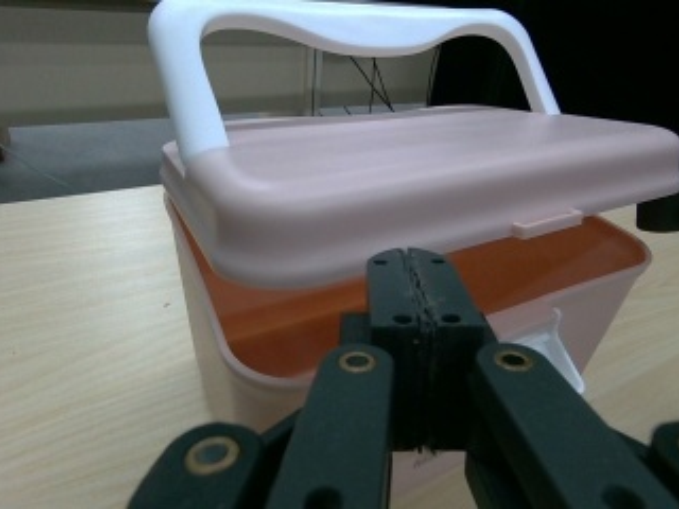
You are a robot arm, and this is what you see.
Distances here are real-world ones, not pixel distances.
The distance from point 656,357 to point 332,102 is 1.58 meters.
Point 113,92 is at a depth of 1.46 meters.
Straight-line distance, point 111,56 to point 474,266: 1.46 meters.
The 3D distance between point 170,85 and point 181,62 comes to 0.01 meters.
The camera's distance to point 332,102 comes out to 1.76 meters.
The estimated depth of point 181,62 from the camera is 0.17 meters.
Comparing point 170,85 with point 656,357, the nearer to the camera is point 170,85.
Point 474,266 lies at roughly 0.30 meters from the camera.
